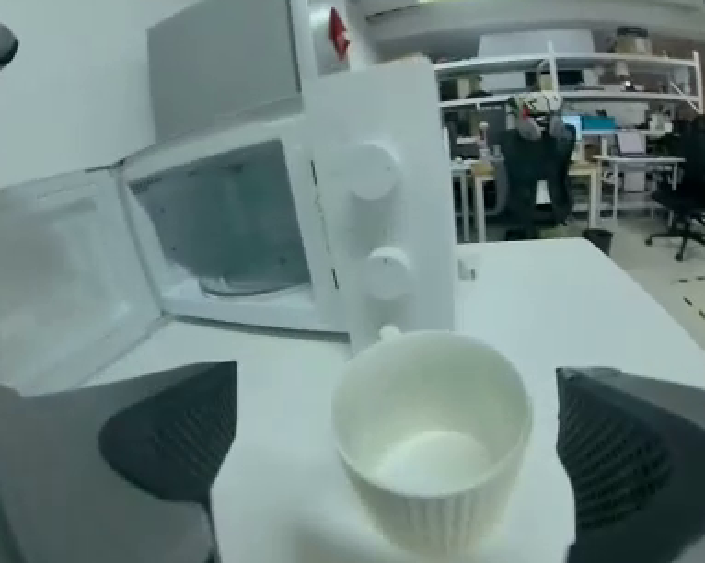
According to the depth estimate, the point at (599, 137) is 2.16m from the camera.
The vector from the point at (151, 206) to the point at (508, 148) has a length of 1.96m.
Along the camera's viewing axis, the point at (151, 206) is 0.37m out.
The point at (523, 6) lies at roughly 2.12m from the camera.
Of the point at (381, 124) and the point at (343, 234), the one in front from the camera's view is the point at (381, 124).
